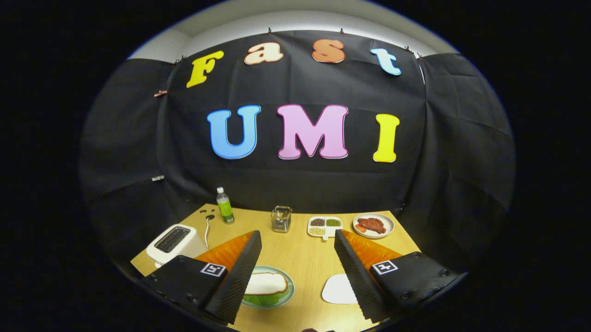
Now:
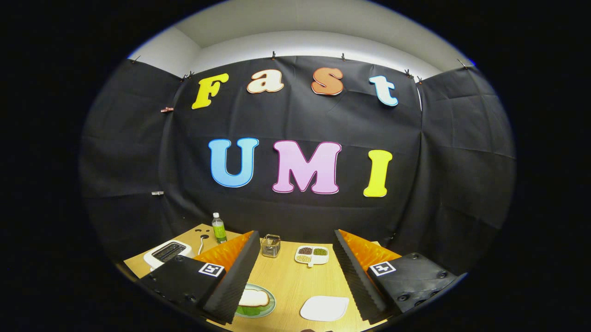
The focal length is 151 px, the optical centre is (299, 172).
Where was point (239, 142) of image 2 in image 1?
[239, 111]
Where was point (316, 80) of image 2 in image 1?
[316, 50]
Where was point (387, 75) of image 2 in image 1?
[387, 48]
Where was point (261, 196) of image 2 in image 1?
[267, 164]
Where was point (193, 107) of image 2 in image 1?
[187, 85]
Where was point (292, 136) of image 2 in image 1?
[296, 100]
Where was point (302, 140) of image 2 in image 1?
[307, 104]
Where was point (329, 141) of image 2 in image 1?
[336, 104]
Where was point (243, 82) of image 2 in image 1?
[239, 56]
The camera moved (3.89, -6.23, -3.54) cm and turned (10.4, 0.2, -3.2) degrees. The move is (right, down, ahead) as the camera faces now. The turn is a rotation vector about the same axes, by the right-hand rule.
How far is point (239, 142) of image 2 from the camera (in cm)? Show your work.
In image 1: (239, 111)
Lens distortion: too large to triangulate
Depth by eye ≈ 81.6 cm
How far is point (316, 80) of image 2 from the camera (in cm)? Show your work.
In image 1: (316, 50)
Lens distortion: too large to triangulate
Depth by eye ≈ 77.7 cm
